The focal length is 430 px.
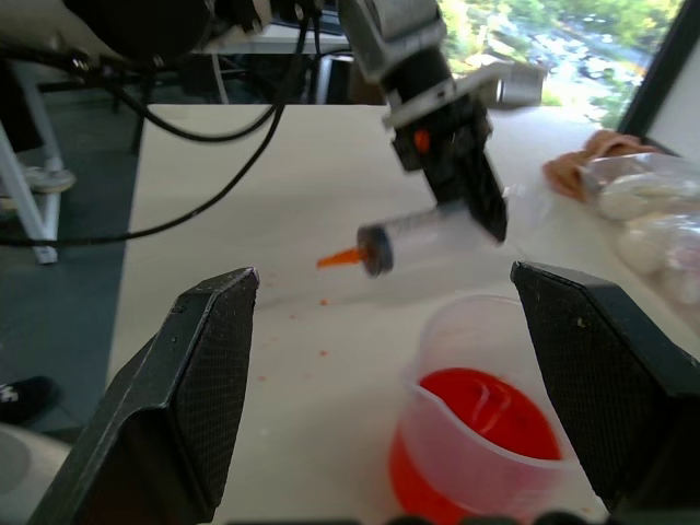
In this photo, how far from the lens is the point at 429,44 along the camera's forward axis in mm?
264

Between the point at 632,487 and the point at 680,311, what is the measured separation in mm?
426

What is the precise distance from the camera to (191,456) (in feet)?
0.203

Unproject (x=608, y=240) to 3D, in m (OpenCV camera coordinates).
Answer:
(0.298, -0.025, 0.482)

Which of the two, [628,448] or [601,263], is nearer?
[628,448]

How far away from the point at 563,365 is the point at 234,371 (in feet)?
0.202

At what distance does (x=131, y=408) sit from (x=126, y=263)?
0.349m

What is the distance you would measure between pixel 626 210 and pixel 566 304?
480 mm

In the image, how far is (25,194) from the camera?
1232 millimetres

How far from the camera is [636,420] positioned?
62 mm

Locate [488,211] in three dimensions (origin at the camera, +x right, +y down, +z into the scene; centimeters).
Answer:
(9.7, -3.4, 29.1)

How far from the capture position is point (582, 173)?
0.514 meters

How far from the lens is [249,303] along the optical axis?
0.098 m

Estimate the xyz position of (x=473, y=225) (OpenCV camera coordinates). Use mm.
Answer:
(90, -26, 303)

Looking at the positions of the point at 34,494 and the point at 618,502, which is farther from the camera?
the point at 34,494

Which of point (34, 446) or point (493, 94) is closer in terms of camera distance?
point (493, 94)

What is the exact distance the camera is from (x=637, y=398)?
0.203 ft

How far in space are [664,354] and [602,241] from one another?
485 mm

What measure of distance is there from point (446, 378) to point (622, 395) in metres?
0.176

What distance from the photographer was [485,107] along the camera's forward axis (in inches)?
10.83

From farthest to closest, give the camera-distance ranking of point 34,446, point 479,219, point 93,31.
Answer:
point 34,446
point 479,219
point 93,31

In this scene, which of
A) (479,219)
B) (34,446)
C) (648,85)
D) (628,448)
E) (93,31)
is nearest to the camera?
(628,448)

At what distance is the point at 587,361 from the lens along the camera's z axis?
72 millimetres
